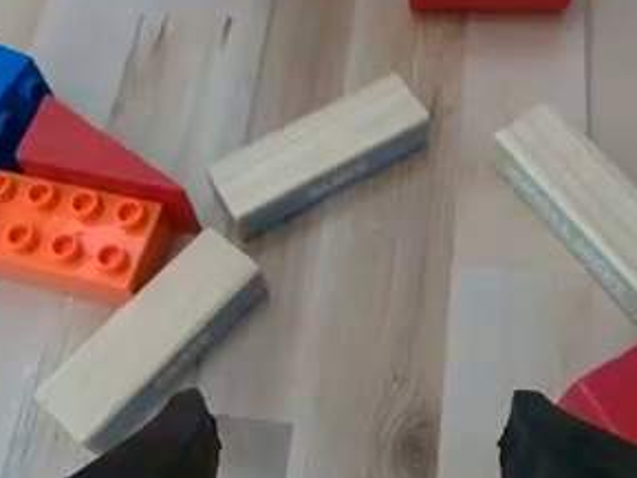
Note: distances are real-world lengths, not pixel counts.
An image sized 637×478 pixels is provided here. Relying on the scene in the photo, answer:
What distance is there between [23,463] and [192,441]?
155 mm

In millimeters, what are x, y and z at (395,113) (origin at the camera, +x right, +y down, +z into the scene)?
(26, -42, 250)

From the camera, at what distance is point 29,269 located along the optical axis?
22.8cm

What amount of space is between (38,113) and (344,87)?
11.1 centimetres

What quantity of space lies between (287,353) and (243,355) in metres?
0.014

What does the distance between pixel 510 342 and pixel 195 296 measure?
99 mm

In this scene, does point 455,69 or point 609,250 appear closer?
point 609,250

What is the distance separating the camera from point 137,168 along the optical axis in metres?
0.228

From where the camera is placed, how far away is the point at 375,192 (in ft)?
0.827

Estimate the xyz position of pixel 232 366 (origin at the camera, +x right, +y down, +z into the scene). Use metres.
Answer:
(-0.028, 0.041, 0.224)

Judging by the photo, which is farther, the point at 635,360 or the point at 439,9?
the point at 439,9

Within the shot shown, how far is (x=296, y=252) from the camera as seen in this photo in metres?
0.243

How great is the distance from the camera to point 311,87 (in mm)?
277

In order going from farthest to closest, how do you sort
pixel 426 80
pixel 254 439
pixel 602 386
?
pixel 426 80
pixel 254 439
pixel 602 386

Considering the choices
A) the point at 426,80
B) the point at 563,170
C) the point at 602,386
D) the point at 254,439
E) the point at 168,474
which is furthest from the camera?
the point at 426,80

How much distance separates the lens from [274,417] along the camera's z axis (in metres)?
0.215

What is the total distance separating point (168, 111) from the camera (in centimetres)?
27.6

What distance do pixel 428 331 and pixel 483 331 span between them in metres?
0.017

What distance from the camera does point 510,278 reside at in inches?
9.16

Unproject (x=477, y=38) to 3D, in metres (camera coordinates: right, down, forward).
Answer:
(0.060, -0.076, 0.283)

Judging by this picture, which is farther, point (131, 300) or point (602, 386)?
point (131, 300)

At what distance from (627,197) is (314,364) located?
111 millimetres

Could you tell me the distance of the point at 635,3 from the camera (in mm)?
287
